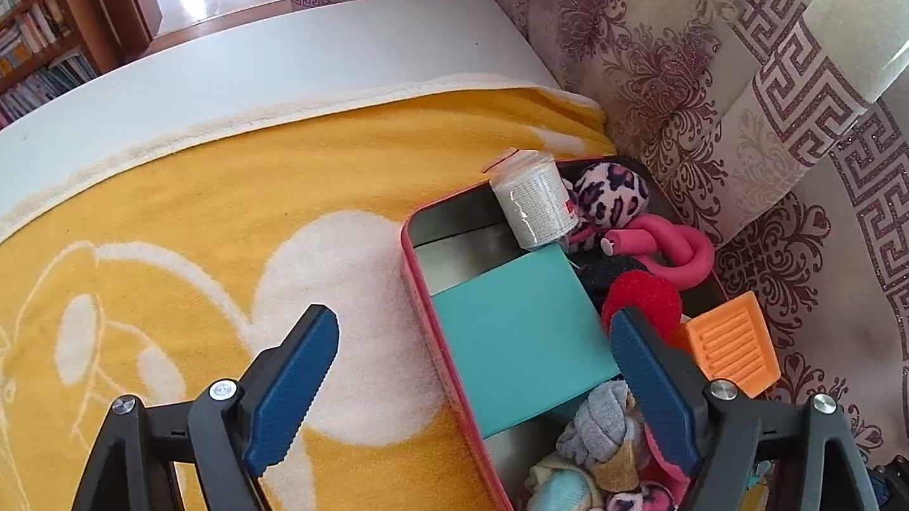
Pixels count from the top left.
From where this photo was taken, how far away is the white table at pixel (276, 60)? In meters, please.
Estimated at 0.339 meters.
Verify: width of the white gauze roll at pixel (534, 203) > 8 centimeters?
Nope
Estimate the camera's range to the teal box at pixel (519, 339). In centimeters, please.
Estimated at 18.4 centimeters.
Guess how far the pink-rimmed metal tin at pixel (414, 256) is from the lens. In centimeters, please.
I'd say 19.9 centimeters.
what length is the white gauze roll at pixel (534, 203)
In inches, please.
2.1 inches, roughly.
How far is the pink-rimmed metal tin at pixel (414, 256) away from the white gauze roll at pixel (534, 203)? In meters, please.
roughly 0.068 meters
